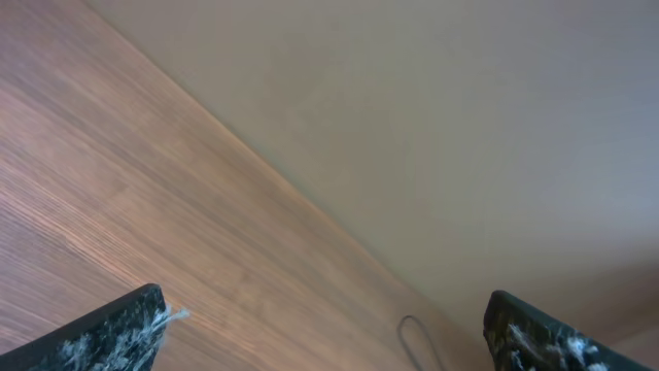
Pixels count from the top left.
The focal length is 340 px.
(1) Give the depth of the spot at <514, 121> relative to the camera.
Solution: 60.8 cm
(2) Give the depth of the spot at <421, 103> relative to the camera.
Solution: 59.9 cm
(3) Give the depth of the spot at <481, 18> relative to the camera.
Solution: 53.0 cm
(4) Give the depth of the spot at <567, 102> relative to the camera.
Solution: 59.0 cm
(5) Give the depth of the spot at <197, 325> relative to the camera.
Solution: 31.4 cm
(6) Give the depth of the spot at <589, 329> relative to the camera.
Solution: 86.5 cm
